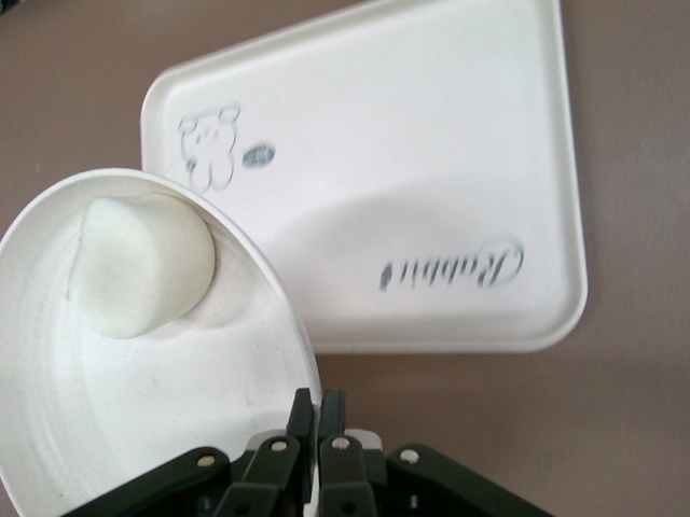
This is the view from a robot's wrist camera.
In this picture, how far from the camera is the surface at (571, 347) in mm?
229 millimeters

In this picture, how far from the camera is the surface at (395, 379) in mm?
266 millimeters

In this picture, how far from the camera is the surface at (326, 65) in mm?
288 millimeters

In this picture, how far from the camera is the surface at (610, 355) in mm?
222 millimeters

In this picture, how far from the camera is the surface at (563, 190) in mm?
231 millimeters

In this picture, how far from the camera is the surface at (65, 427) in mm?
211 millimeters

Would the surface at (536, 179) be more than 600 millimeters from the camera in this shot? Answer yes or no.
No

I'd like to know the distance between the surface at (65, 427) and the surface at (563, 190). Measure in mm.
293 millimeters

